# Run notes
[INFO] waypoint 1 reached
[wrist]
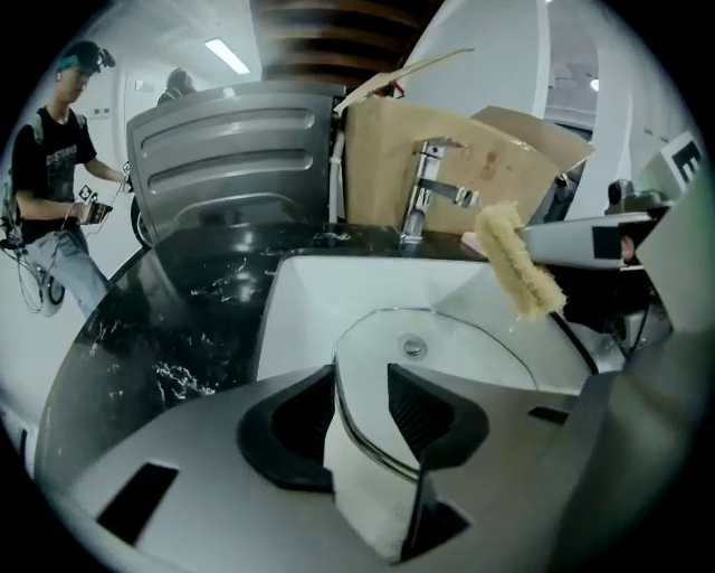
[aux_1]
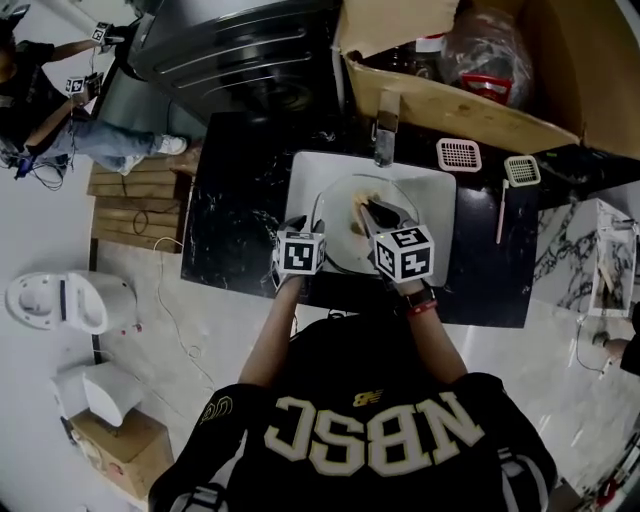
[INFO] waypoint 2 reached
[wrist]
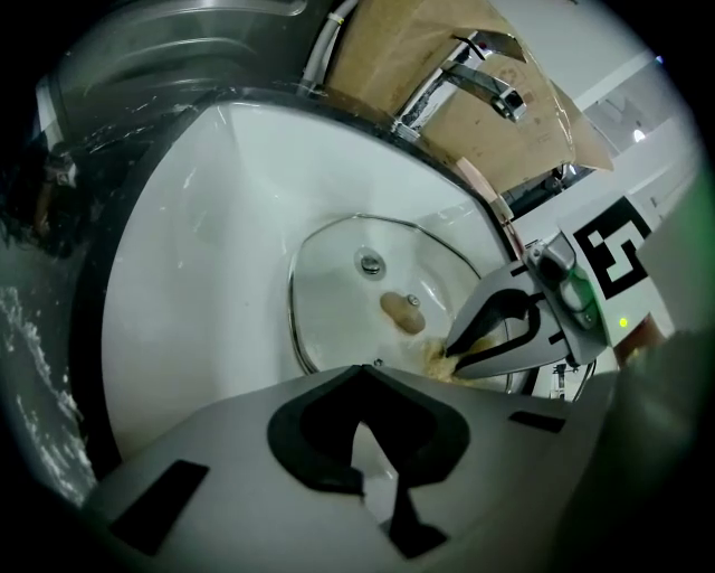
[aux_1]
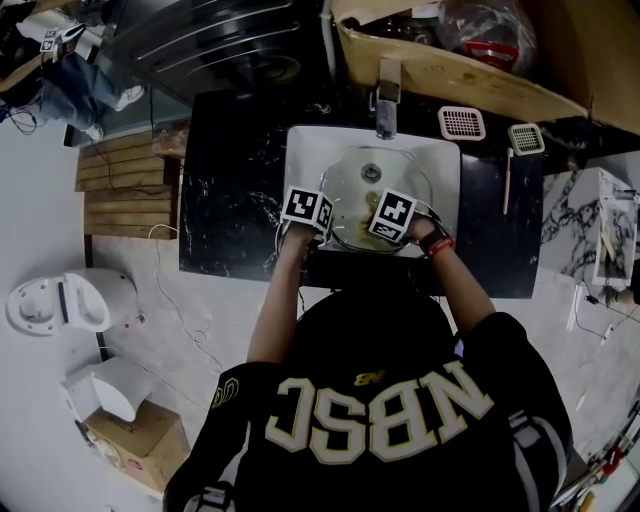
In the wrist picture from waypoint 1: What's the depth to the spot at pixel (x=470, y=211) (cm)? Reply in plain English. The camera is separated from the spot at pixel (x=470, y=211) by 34.3 centimetres.
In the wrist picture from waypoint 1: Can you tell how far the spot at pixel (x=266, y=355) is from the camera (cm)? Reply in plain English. The photo places the spot at pixel (x=266, y=355) at a depth of 13.1 centimetres.
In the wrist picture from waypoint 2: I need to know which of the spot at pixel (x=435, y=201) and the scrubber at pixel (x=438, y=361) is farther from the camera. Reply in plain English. For the spot at pixel (x=435, y=201) versus the scrubber at pixel (x=438, y=361), the deeper object is the spot at pixel (x=435, y=201).
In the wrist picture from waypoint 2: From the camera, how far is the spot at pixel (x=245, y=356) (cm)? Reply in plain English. The spot at pixel (x=245, y=356) appears at a camera distance of 9.7 centimetres.
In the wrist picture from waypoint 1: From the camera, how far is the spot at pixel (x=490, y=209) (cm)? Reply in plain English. The range from the camera to the spot at pixel (x=490, y=209) is 9.3 centimetres.
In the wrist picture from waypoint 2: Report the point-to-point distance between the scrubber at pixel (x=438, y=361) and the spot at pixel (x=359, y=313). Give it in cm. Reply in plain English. Taking depth into account, the scrubber at pixel (x=438, y=361) and the spot at pixel (x=359, y=313) are 10.5 centimetres apart.
